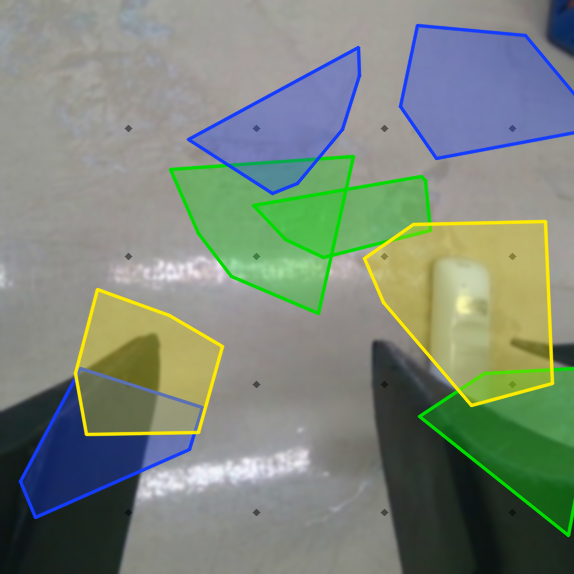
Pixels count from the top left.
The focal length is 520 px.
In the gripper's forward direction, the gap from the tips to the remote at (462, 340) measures 118 mm.
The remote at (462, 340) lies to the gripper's right.
